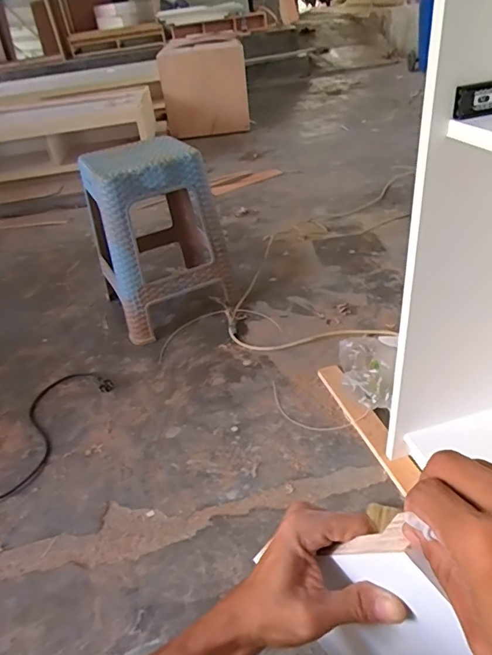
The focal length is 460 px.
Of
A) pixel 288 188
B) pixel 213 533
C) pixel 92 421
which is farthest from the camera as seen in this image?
pixel 288 188

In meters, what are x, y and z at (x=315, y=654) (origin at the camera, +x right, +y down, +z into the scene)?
(0.100, 0.468, 0.660)

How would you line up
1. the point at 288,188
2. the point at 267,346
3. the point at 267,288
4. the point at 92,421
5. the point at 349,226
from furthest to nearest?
the point at 288,188 > the point at 349,226 > the point at 267,288 > the point at 267,346 > the point at 92,421

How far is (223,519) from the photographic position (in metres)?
0.847

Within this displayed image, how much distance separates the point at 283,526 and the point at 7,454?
35.38 inches

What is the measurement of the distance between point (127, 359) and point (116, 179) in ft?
1.532

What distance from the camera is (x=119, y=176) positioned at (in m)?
1.103

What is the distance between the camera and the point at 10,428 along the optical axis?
1.084 metres

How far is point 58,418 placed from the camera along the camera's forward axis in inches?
43.13

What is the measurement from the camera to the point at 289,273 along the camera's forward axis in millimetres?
1524

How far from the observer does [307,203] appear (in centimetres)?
198.6

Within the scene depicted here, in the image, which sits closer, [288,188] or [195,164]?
[195,164]

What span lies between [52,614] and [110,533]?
14.8 cm

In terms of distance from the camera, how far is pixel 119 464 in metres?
0.975

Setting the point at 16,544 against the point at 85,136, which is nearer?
the point at 16,544

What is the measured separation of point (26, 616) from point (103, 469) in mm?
284

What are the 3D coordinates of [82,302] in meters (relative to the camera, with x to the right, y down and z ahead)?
(-0.540, -0.082, 1.525)

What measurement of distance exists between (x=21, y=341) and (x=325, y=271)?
0.992 m

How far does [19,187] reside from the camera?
2.435m

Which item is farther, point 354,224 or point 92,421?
point 354,224

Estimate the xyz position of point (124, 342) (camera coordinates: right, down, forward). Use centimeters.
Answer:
(-34.4, 4.4, 131.0)

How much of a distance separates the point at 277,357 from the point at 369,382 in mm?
339

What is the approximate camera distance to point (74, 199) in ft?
7.422
